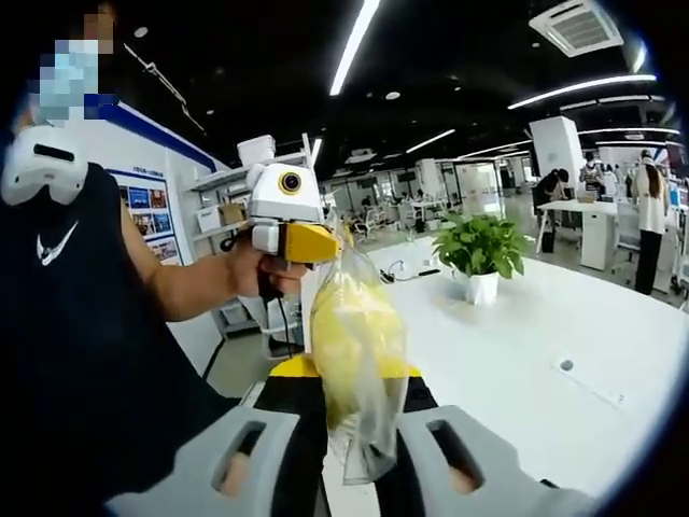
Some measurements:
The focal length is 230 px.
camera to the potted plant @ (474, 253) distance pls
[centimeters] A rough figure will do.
61 cm.
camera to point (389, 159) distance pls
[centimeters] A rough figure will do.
560 cm.
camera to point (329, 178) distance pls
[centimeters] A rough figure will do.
553 cm.
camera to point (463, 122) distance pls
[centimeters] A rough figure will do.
378 cm.
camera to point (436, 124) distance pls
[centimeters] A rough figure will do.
400 cm.
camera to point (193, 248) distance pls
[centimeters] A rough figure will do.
205 cm.
